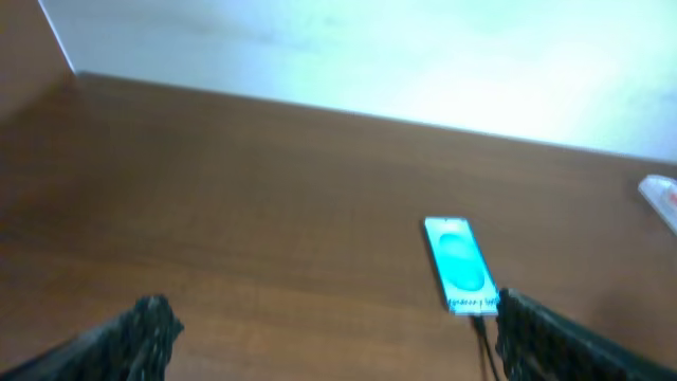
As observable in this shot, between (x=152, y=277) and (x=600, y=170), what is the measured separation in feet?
2.625

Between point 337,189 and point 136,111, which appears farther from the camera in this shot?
point 136,111

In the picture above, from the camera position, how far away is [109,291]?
37.8 cm

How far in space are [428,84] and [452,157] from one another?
14.9 cm

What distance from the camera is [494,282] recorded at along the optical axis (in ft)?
1.484

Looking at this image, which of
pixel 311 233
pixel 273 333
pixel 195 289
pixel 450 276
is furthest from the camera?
pixel 311 233

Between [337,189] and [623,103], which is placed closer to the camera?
[337,189]

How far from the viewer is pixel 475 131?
72.3 cm

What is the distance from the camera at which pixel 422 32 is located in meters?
0.600

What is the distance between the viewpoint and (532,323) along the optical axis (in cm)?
8.1

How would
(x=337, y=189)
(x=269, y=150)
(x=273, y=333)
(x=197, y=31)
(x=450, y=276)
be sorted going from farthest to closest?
1. (x=197, y=31)
2. (x=269, y=150)
3. (x=337, y=189)
4. (x=450, y=276)
5. (x=273, y=333)

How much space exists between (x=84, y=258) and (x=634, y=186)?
90.8 centimetres

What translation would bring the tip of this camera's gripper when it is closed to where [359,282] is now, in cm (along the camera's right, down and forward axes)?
(2.5, 7.9, 33.1)

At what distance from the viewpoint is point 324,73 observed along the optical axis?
2.196ft

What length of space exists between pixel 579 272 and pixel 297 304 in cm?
39.7

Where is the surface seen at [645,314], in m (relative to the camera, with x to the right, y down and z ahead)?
(0.400, 0.162, 0.444)

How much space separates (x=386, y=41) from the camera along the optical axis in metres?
0.617

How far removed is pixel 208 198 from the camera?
1.623 feet

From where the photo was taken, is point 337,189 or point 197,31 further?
point 197,31

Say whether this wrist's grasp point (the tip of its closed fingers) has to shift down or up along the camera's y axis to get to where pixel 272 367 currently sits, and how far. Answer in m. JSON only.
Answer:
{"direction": "down", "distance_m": 0.144}

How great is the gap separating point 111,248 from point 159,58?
0.431 m

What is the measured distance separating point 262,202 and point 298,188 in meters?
0.061

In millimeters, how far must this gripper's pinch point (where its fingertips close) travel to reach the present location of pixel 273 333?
305

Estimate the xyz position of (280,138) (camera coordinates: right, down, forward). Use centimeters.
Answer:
(-10.6, -9.6, 62.2)

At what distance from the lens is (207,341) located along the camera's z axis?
1.157ft

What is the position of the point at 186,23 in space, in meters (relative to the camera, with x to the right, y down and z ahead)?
(-0.281, -0.308, 0.627)

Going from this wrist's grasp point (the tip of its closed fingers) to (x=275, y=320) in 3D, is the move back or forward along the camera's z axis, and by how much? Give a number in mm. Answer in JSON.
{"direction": "forward", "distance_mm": 283}
